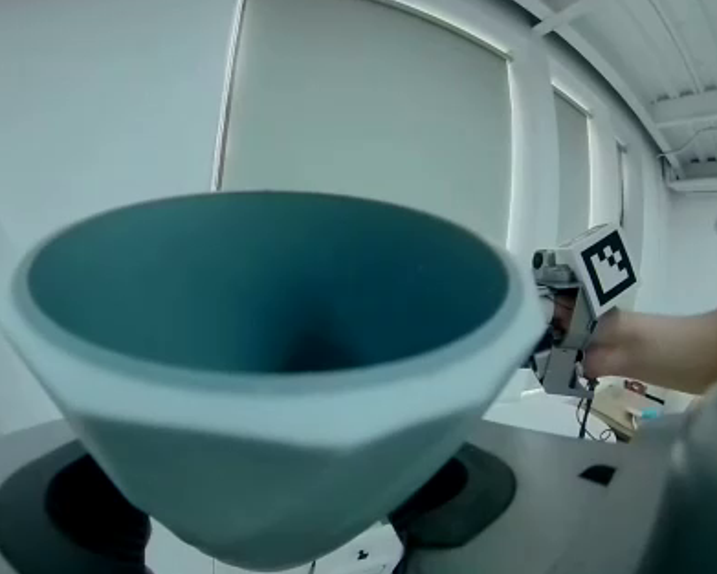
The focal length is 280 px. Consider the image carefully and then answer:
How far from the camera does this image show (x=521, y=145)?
149.9 centimetres

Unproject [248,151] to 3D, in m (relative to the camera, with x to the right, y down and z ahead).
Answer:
(-0.409, -0.540, 0.950)

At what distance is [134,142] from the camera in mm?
647

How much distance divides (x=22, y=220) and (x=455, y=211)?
1.889 metres

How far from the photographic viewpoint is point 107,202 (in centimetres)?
64.1

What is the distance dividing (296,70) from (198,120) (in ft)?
1.707

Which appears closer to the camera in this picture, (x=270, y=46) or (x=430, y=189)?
(x=270, y=46)

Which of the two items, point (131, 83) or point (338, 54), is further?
point (338, 54)

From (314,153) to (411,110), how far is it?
1.811 ft

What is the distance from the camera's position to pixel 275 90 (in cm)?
95.1

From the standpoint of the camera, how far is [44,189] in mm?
525

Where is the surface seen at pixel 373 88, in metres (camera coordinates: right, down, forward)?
(0.114, -0.894, 1.122)

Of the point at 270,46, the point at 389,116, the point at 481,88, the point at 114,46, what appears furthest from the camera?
the point at 481,88

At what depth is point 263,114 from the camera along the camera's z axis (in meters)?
0.947

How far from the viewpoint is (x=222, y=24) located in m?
0.693

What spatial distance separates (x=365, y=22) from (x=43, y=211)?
5.430 feet

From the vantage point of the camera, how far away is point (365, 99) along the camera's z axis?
111.5 centimetres
